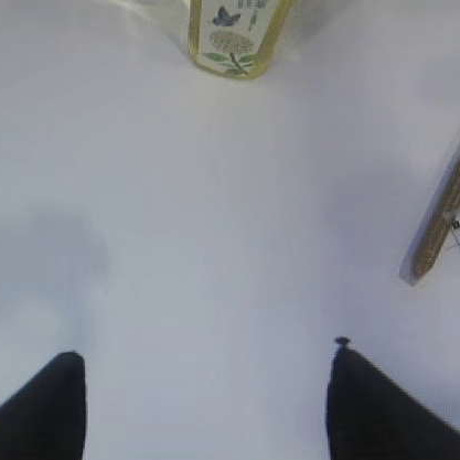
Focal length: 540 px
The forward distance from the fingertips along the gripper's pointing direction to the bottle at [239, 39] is 26.4cm.
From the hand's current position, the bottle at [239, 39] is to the right.
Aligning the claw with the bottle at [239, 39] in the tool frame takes 2.3cm to the right and 7.2cm up.
